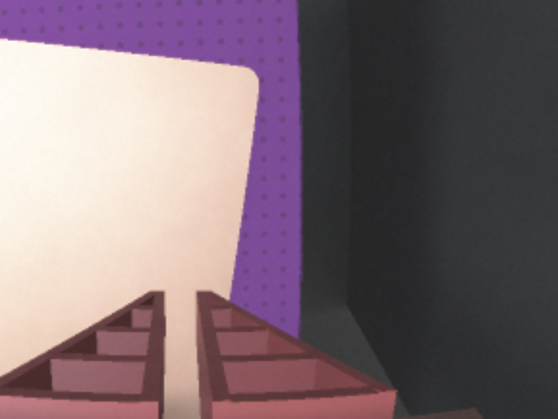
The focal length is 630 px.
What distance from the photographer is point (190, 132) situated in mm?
455

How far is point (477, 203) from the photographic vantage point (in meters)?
0.67

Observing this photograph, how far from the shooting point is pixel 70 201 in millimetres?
456

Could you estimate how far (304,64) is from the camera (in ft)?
3.83

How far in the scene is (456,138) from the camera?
71.2 centimetres

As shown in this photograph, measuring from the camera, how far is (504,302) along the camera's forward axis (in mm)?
610
